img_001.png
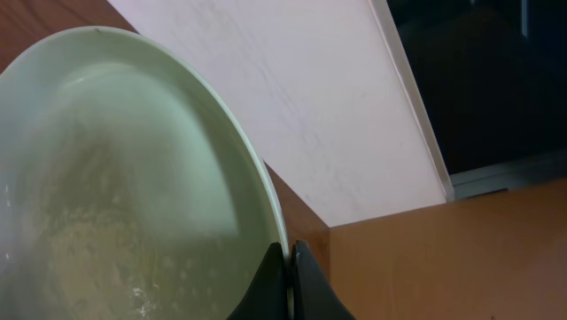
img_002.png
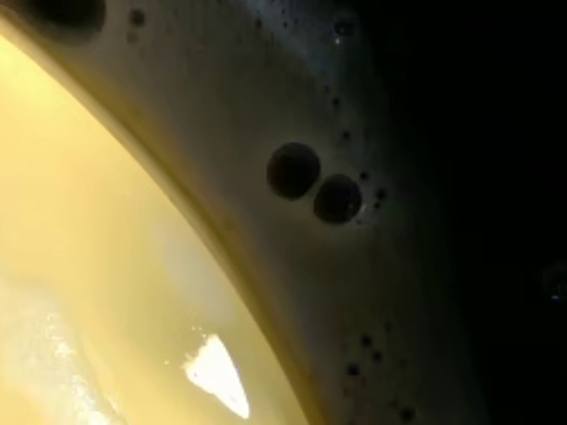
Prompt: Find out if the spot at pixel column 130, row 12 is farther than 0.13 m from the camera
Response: no

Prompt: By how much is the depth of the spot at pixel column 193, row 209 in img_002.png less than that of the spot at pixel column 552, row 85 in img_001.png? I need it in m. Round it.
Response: 0.48 m

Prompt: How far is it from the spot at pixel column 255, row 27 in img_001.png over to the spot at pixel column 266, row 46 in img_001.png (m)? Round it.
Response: 0.04 m

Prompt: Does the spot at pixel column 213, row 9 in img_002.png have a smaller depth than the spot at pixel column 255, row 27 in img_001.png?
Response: yes

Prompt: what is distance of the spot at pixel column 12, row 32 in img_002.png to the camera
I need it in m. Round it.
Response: 0.10 m

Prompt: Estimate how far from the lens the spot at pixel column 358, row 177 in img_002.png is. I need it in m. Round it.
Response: 0.09 m

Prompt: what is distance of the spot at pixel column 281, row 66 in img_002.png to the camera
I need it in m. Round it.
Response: 0.09 m

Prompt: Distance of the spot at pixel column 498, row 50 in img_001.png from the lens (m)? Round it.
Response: 0.54 m

